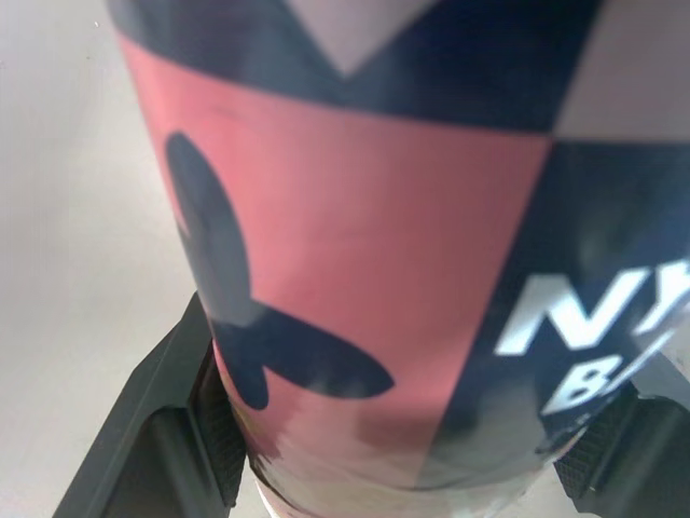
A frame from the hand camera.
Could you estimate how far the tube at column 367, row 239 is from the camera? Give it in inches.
2in from the camera.
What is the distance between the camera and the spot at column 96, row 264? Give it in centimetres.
13cm, roughly.
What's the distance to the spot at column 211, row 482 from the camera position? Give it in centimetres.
I'd estimate 6cm.
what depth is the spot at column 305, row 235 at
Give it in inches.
Estimated at 2in.
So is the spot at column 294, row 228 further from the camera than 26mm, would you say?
yes
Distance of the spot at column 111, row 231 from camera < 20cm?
yes
